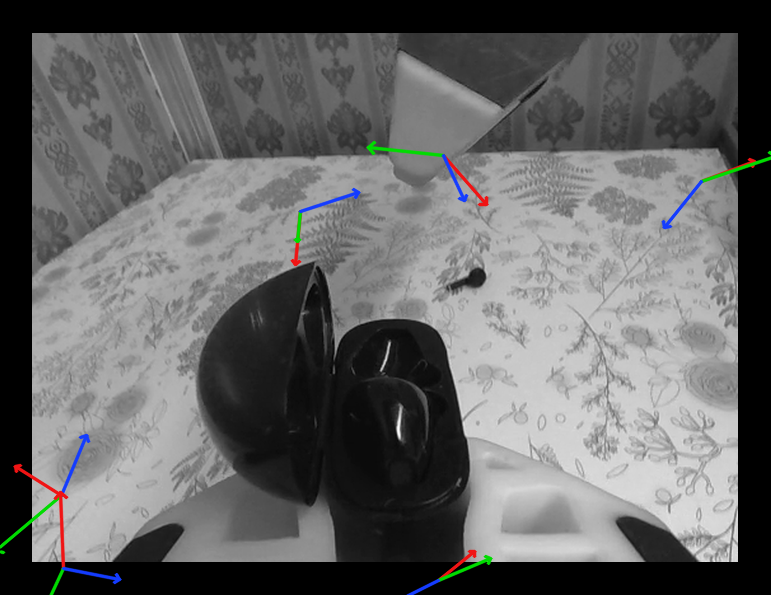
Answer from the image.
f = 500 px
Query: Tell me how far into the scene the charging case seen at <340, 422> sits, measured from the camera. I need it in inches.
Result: 2.9 inches
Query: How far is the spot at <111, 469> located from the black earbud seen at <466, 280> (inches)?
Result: 11.2 inches
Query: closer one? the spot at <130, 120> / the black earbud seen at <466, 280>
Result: the black earbud seen at <466, 280>
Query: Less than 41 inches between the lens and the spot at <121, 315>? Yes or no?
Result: yes
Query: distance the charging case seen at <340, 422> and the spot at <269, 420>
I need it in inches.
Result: 0.6 inches
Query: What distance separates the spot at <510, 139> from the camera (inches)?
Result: 25.5 inches
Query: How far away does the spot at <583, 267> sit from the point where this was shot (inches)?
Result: 15.7 inches
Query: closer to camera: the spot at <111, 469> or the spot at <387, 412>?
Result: the spot at <387, 412>
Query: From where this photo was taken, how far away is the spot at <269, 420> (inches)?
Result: 2.4 inches
